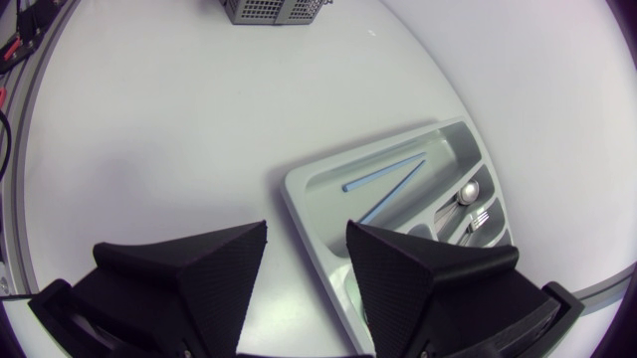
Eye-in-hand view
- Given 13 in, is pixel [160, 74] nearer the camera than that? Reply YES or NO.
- YES
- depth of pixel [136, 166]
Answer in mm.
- 152 mm
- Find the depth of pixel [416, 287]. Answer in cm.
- 4.8 cm
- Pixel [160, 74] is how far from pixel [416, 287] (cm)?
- 27.0 cm
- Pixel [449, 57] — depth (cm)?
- 52.7 cm
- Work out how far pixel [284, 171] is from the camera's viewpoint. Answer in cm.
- 21.0 cm
